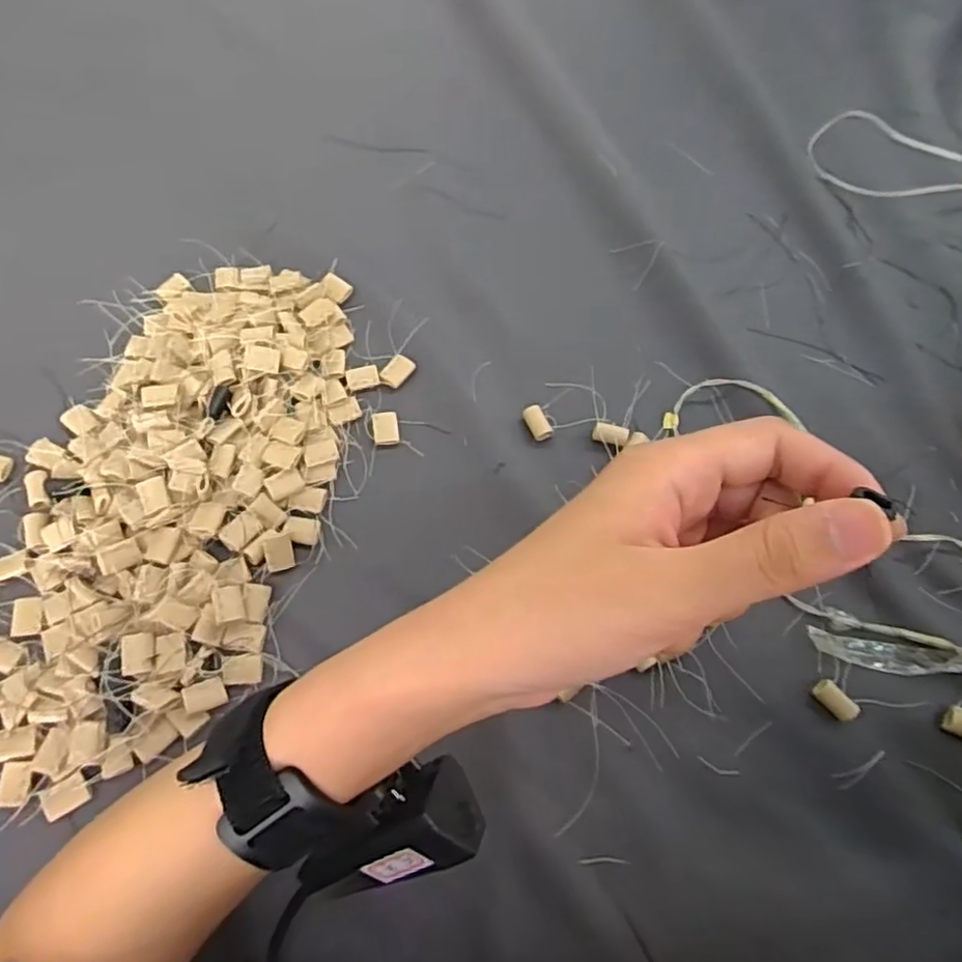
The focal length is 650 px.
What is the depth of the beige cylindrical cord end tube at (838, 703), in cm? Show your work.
Endpoints: (816, 682), (854, 719)
Actual size ≈ 2.8 cm
Apparent size = √((854 − 816)² + (719 − 682)²) = 53 px
Distance = focal length × actual size ÷ apparent size = 650 × 2.8 ÷ 53 = 34.3 cm
